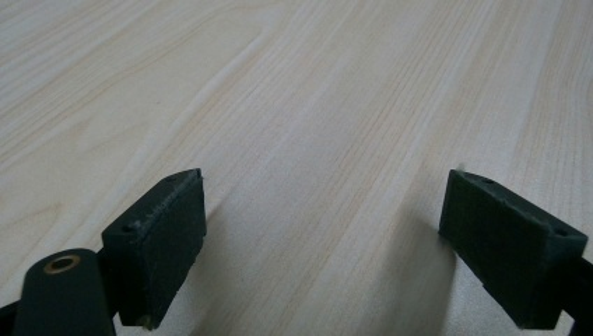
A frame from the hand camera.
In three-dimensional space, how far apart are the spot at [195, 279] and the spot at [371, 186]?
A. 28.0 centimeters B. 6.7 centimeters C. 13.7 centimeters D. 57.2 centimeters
B. 6.7 centimeters
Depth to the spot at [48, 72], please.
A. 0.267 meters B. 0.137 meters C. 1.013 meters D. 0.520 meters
B. 0.137 meters
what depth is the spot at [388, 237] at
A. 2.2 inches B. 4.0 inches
B. 4.0 inches
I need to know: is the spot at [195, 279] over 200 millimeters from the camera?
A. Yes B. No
B. No
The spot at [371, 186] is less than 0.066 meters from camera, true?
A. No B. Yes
A. No
